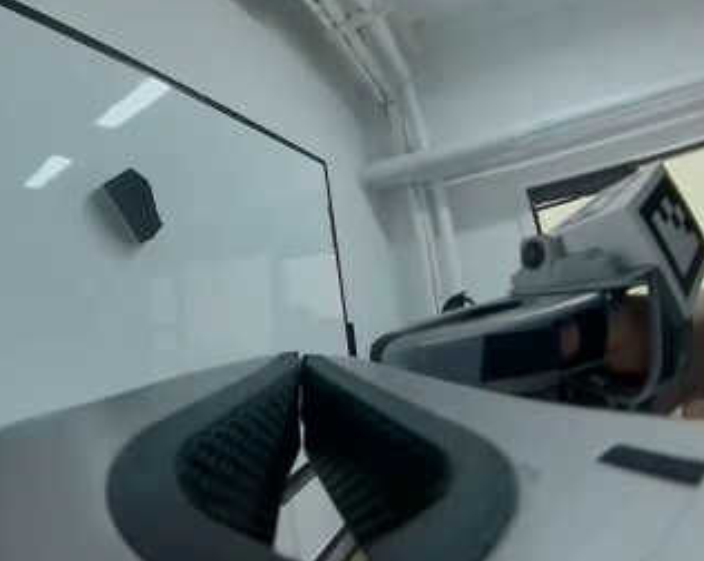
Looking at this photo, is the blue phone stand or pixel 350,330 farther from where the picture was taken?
not in this picture
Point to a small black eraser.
128,208
